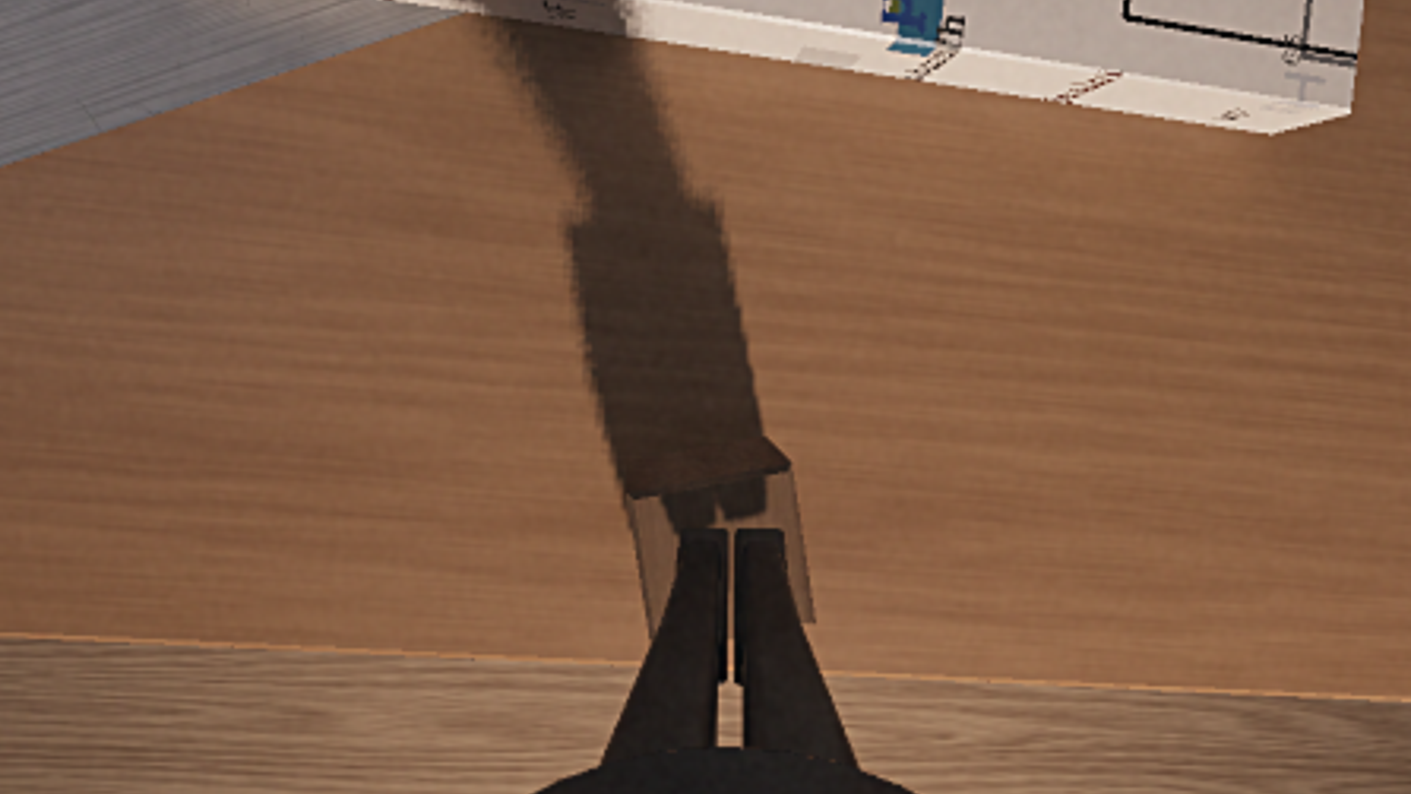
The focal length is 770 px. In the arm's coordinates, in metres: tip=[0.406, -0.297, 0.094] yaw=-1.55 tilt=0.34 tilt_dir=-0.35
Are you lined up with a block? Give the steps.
Block: at (713, 501)
Where the gripper would land: (728, 537)
Error right in the image ≈ -0.003 m
Error up in the image ≈ 0.007 m
Image right, in the arm's axes = (cos(yaw), sin(yaw)) = (cos(-1.55), sin(-1.55)) = (0.021, -1.000)
Image up, in the arm's axes = (-sin(yaw), cos(yaw)) = (1.000, 0.021)
Move = error right * image right + error up * image up = -0.003 * (0.021, -1.000) + 0.007 * (1.000, 0.021) = (0.007, 0.003) m
Target = tip + move = (0.406, -0.297) + (0.007, 0.003) = (0.413, -0.294) m
Distance to move = sqrt(0.007^2 + 0.003^2) = 0.008 m
Lined up (within 0.02 m)? 0.008 < 0.02, so yes
